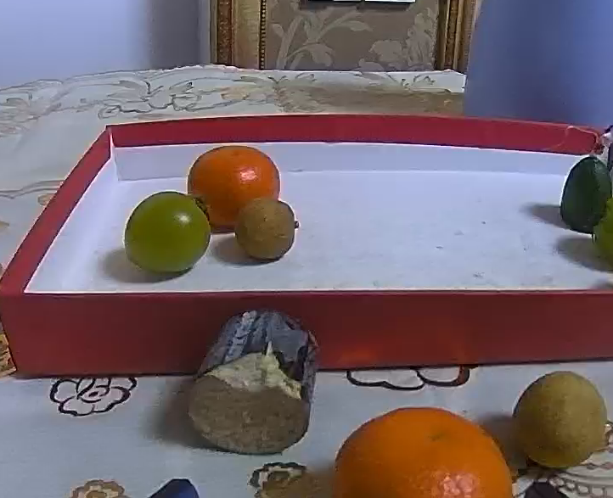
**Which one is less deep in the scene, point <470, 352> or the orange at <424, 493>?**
The orange at <424, 493>.

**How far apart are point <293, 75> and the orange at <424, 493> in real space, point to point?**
22.1 in.

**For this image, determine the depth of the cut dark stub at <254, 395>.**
6.6 in.

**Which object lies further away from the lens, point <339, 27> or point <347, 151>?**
Point <339, 27>.

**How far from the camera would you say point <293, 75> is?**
25.1 in.

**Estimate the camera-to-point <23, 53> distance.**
33.9 in.

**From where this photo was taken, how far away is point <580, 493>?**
6.5 in.

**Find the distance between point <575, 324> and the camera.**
8.2 in.

